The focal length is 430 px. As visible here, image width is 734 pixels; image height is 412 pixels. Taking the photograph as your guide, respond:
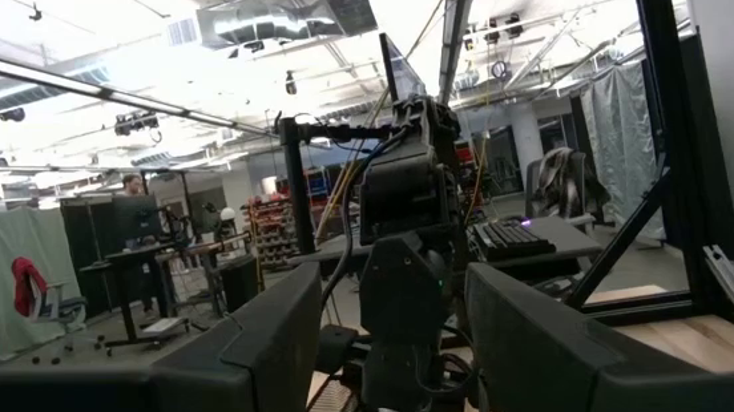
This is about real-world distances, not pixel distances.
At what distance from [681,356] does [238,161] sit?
505.6cm

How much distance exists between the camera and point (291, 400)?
0.257 ft

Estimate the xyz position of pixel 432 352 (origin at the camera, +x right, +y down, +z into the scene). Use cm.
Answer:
(4.9, 11.0, 32.4)

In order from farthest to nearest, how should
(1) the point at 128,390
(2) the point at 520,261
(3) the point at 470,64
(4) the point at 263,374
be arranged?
1. (3) the point at 470,64
2. (2) the point at 520,261
3. (4) the point at 263,374
4. (1) the point at 128,390

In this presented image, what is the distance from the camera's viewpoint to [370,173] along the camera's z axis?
0.373 metres

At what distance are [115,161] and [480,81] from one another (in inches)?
172.52

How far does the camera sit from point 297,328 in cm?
7.9

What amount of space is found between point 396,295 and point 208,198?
510.3cm

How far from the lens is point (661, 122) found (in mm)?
687

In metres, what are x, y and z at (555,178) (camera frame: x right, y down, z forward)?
(1.101, -0.160, 2.548)

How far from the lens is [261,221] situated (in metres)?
4.727

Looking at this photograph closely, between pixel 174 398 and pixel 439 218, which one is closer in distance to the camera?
pixel 174 398

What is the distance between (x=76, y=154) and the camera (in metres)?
4.873

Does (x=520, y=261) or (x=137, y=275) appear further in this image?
(x=137, y=275)

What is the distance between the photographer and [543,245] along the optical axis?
1030mm

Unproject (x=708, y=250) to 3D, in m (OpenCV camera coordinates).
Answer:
(0.524, 0.068, 0.670)

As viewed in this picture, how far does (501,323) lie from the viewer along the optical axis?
3.34 inches

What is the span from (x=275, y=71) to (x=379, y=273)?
500.1 cm

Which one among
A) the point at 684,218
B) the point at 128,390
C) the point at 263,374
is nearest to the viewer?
the point at 128,390

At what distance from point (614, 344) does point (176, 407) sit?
0.199 feet

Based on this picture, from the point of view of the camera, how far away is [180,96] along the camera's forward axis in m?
4.870

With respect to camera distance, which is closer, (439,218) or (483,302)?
(483,302)

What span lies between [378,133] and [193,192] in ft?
13.725
